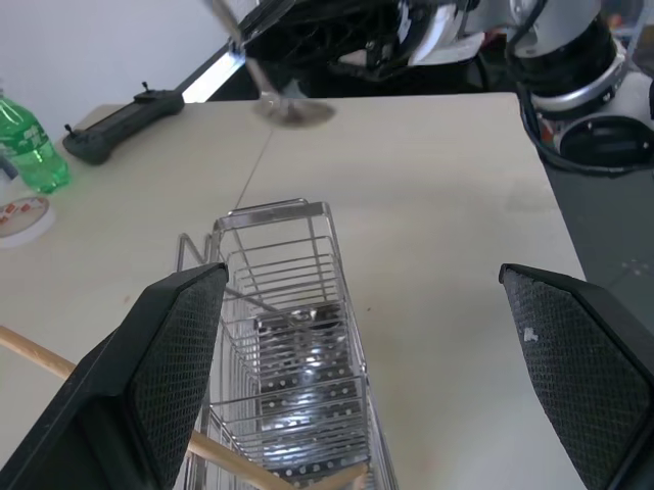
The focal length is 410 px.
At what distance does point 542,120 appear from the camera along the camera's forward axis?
1.047ft

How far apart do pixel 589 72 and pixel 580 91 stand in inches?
0.50

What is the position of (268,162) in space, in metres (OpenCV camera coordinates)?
(-0.086, -0.124, 0.595)

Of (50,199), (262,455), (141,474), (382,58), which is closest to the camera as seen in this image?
(141,474)

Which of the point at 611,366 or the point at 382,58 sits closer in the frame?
the point at 611,366

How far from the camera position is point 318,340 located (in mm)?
356

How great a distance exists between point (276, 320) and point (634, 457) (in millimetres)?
330

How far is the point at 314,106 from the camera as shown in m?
0.713

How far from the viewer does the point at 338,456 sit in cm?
28.7

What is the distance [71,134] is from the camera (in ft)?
2.135

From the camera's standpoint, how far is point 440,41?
0.200 m

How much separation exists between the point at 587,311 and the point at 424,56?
0.543ft

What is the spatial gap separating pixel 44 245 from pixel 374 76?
509 millimetres

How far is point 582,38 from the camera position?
0.262 meters

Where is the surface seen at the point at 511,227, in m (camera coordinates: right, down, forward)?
(0.204, -0.022, 0.444)

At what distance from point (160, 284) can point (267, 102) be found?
723 mm

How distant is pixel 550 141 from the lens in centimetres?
32.2

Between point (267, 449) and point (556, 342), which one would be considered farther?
point (267, 449)

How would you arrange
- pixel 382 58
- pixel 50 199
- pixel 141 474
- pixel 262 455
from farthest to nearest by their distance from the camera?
pixel 50 199 → pixel 262 455 → pixel 382 58 → pixel 141 474

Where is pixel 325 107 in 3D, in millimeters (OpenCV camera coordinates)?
(-2, -245, 706)

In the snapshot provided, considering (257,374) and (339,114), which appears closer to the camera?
(257,374)

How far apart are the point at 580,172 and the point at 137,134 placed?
0.687 m

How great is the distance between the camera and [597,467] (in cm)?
6.7
